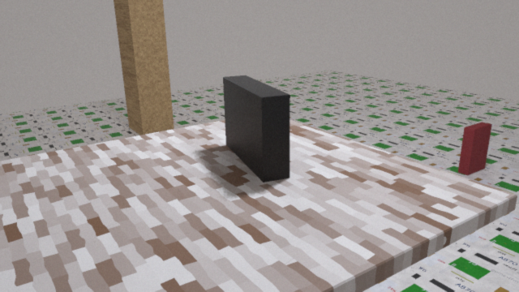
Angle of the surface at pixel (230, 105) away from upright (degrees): 0
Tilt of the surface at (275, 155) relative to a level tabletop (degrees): 90
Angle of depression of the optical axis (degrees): 19
